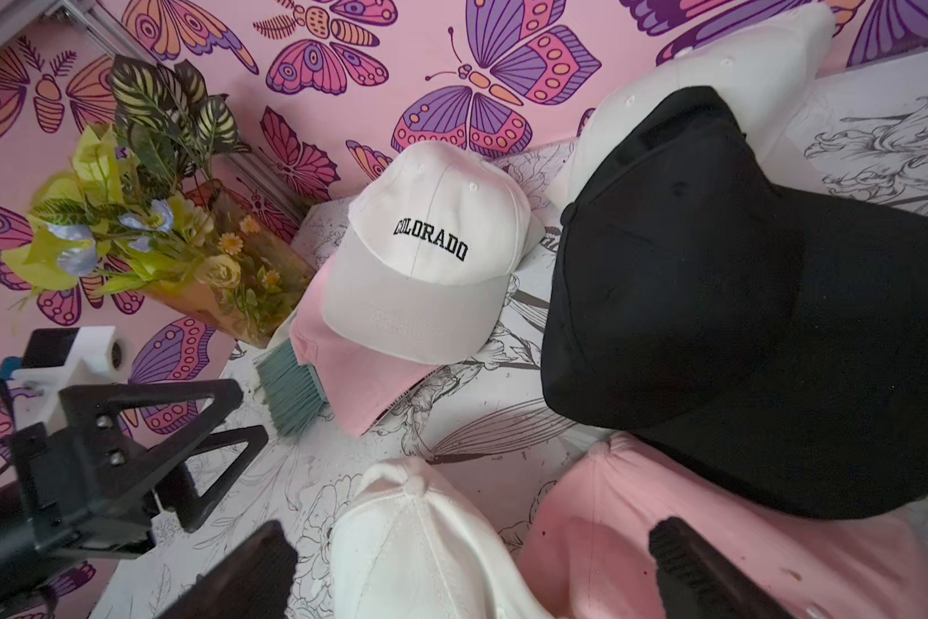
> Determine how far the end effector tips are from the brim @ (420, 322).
about 26.2 centimeters
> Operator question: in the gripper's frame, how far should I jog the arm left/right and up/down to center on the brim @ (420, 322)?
left 4.7 centimeters and down 6.4 centimeters
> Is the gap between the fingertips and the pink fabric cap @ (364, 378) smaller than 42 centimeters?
yes
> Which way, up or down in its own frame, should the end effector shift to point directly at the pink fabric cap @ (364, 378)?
down
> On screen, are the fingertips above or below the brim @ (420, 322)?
below
